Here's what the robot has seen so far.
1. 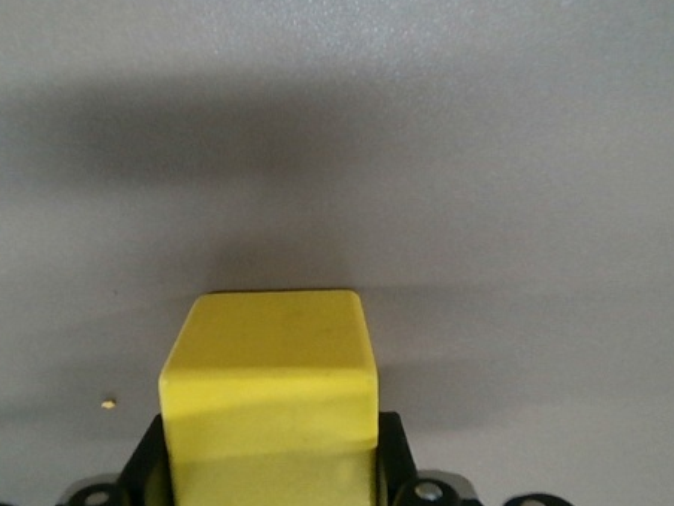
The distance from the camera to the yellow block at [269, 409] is 0.132 metres.
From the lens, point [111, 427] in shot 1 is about 0.187 metres away.
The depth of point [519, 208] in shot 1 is 0.173 metres.
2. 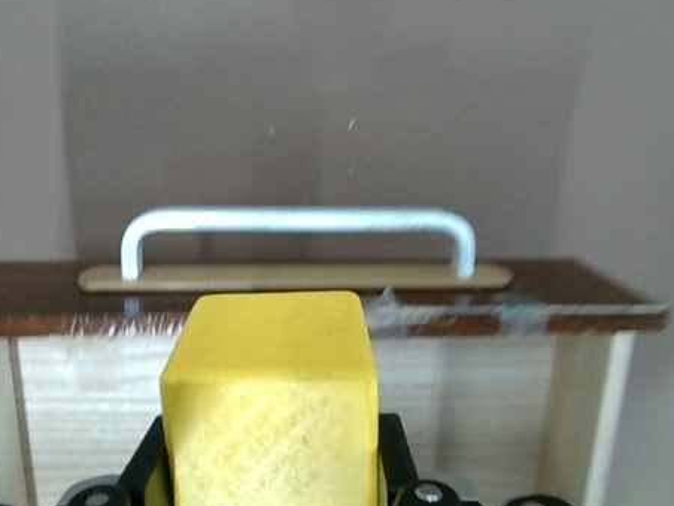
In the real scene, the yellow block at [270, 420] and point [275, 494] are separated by 0.020 metres, point to point.
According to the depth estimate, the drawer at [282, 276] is 0.273 metres from the camera.
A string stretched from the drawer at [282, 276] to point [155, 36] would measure 0.194 metres.
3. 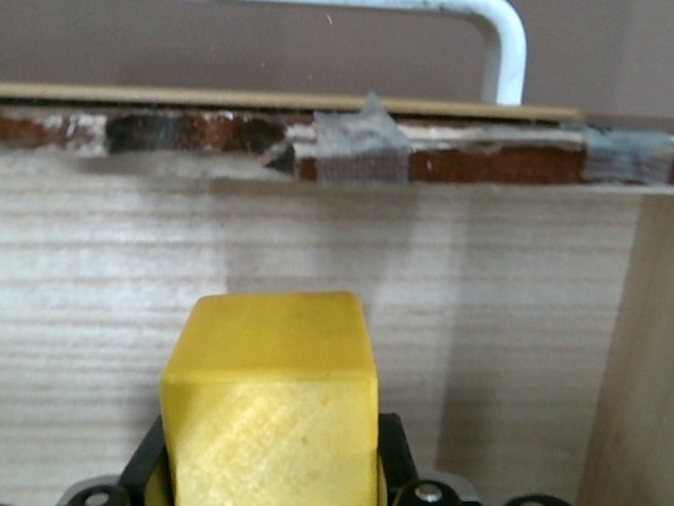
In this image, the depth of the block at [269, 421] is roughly 0.134 metres.
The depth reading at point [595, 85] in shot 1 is 0.163 metres.
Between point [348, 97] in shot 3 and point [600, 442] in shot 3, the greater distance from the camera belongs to point [348, 97] in shot 3.
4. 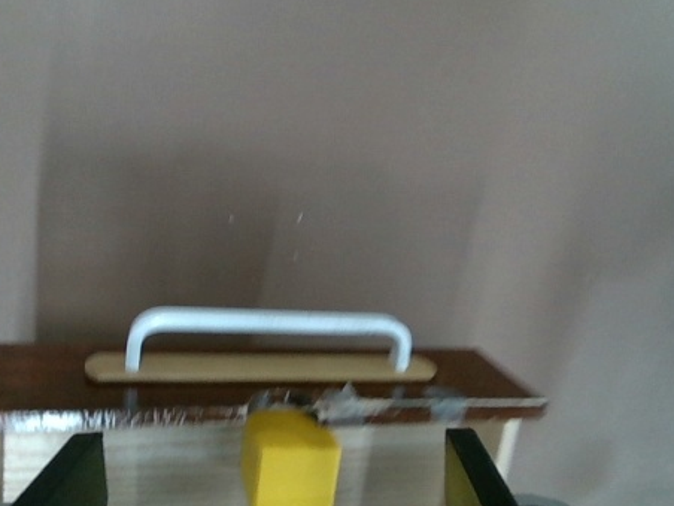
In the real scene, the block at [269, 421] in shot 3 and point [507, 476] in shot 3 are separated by 0.144 metres, point to point.
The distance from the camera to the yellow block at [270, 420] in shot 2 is 0.135 metres.
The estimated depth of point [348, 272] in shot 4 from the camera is 0.493 metres.
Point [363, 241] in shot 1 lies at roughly 0.173 metres from the camera.
